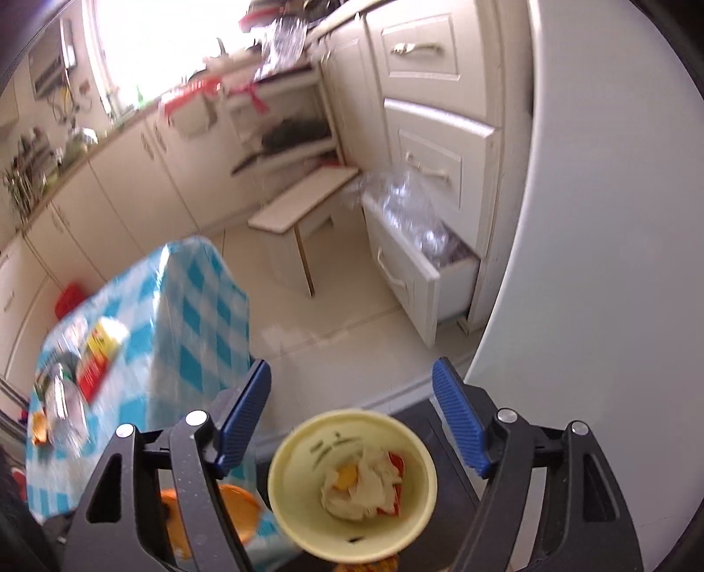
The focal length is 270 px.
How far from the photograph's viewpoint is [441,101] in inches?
12.57

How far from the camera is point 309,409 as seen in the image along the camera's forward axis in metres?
0.60

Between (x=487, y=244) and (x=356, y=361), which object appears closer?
(x=487, y=244)

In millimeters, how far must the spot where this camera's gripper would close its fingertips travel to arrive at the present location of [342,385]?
540

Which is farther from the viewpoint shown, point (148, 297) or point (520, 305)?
point (148, 297)

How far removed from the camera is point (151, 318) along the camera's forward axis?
0.929ft

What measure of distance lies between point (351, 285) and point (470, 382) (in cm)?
59.8

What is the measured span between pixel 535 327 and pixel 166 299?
1.388 feet

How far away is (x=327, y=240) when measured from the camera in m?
1.02

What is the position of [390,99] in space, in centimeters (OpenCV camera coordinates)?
(8.0, -40.9, 45.6)

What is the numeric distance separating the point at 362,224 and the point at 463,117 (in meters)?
0.68

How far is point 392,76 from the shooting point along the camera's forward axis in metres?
0.39

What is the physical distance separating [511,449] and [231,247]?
125.8cm

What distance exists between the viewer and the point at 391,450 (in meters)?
0.44

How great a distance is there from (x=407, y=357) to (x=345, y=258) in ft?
1.42

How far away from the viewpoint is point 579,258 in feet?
0.33

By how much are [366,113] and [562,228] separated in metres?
0.65

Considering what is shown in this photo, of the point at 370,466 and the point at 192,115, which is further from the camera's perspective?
the point at 192,115

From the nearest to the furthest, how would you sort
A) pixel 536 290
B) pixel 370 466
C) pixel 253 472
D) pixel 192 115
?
pixel 536 290, pixel 253 472, pixel 370 466, pixel 192 115

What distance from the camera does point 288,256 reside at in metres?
0.77

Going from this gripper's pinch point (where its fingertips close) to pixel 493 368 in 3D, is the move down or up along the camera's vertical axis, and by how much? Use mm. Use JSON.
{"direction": "down", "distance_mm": 33}

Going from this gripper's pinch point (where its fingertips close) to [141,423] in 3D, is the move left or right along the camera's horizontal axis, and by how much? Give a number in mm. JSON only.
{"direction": "left", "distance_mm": 207}

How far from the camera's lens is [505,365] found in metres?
0.20

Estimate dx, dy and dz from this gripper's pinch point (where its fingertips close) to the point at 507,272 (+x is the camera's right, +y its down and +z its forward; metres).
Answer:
(0.106, -0.052, 0.035)

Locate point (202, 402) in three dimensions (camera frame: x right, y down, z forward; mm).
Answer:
(-201, 145, 303)

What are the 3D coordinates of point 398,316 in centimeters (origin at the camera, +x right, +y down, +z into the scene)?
(12.9, 5.8, 74.0)

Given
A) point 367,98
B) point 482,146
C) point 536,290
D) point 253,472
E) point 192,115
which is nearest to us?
point 536,290
